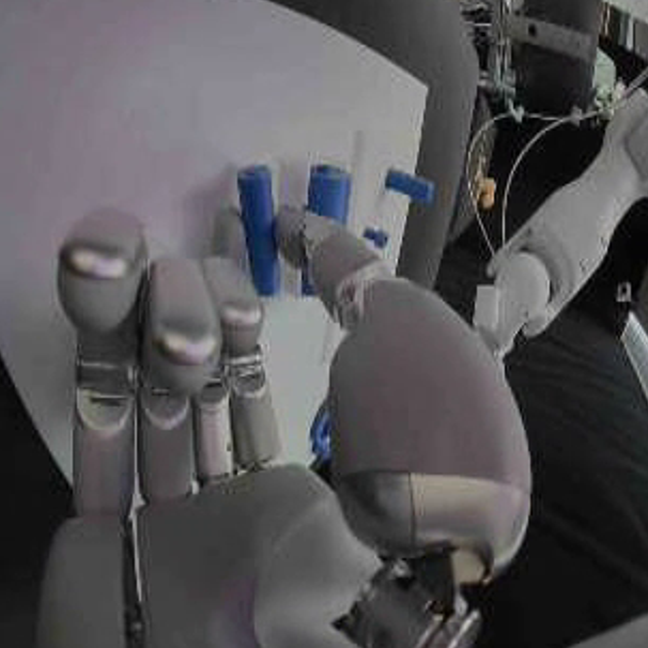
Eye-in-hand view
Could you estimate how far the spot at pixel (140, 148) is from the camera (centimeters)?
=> 8.4
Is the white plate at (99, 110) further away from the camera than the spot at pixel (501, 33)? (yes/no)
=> no
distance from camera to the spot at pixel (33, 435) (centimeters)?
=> 7.9
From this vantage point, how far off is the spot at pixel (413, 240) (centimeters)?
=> 43.1
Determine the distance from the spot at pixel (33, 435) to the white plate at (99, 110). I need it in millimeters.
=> 111
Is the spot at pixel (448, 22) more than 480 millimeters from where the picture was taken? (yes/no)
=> no
